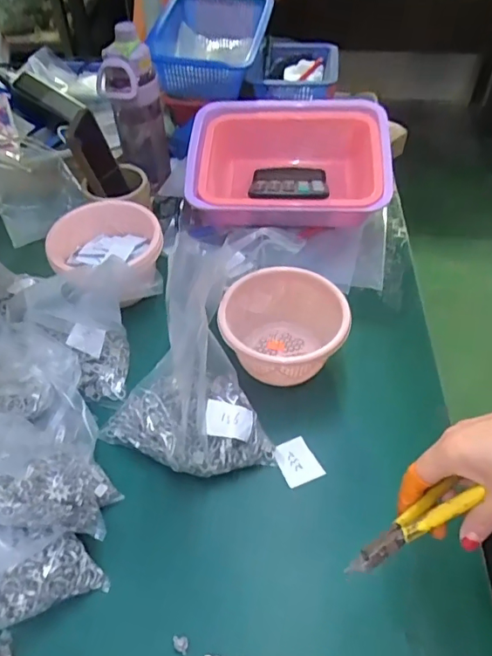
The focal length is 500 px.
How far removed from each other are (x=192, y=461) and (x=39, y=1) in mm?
2219

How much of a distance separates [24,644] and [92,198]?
1.876 ft

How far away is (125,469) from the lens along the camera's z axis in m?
0.559

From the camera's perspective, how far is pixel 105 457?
1.874 ft

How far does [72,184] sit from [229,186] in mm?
279

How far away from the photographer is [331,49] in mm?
1099

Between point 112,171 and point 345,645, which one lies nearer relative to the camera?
point 345,645

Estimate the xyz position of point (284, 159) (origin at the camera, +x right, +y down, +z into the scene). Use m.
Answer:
(0.068, -0.300, 0.910)

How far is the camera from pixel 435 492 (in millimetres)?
405

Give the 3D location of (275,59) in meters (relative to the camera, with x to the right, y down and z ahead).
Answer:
(0.059, -0.552, 1.060)

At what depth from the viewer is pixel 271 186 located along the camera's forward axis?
0.784 meters

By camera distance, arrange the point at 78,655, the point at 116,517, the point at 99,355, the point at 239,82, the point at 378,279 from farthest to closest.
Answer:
1. the point at 239,82
2. the point at 378,279
3. the point at 99,355
4. the point at 116,517
5. the point at 78,655

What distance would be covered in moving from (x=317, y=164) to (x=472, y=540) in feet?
2.306

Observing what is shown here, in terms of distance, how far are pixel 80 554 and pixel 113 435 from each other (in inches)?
5.62

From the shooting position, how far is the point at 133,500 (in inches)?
21.01

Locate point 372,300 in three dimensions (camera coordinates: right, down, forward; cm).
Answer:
(18.3, -3.9, 73.9)

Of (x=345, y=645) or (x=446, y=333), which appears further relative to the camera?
(x=446, y=333)

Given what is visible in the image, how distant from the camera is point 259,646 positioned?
44.3 cm

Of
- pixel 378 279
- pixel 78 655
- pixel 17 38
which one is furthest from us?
pixel 17 38

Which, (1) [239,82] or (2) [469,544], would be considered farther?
(1) [239,82]

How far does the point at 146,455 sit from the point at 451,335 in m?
1.782

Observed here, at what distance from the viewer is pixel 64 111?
3.018ft

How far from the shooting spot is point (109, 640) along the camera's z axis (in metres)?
0.441
